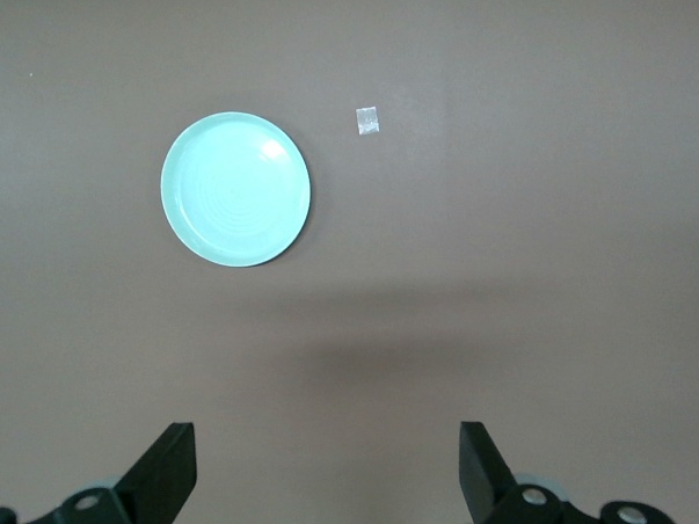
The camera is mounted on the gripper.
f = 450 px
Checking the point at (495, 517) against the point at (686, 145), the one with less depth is the point at (495, 517).
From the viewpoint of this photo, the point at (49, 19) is 55 cm away.
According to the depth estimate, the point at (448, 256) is 55 cm from the camera.
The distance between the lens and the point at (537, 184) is 53 cm.
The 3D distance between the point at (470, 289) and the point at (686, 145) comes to 30 cm.
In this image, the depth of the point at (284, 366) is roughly 59 cm.
